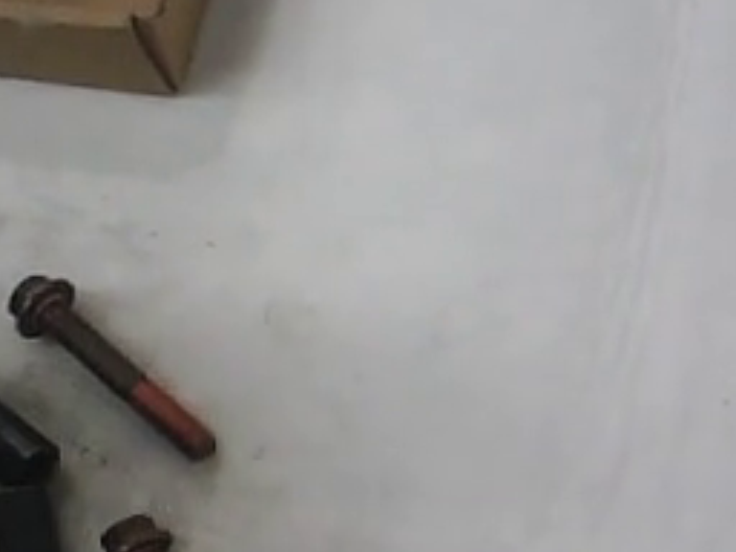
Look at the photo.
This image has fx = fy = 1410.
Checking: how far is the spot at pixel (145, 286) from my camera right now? Roughly 16.1 inches.
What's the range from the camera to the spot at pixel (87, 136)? Roughly 17.2 inches.
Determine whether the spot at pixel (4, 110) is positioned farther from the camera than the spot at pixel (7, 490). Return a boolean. True
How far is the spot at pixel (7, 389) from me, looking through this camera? Roughly 15.9 inches.
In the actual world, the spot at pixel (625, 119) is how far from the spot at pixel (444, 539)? Roughly 5.2 inches.
